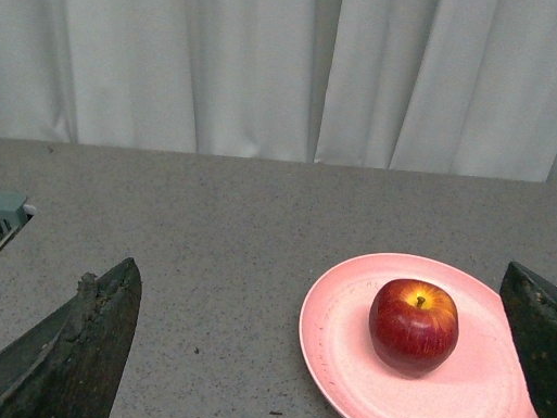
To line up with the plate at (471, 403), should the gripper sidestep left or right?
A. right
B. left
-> A.
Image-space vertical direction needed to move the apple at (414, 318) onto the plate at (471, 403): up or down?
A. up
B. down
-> B.
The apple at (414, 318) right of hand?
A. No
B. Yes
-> B.
